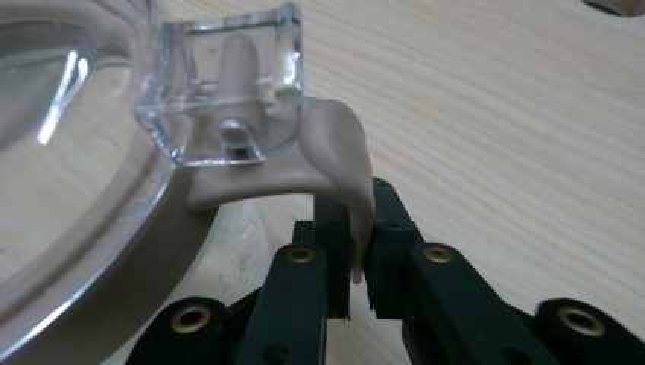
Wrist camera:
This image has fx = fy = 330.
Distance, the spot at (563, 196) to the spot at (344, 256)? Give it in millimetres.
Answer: 128 millimetres
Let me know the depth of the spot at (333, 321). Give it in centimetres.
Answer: 12.1 centimetres
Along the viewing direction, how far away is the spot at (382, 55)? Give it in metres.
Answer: 0.198 metres
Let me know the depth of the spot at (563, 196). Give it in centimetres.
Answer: 15.1 centimetres
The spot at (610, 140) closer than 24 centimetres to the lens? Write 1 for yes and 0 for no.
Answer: 1
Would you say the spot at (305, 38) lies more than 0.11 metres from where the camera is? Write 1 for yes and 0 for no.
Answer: 1
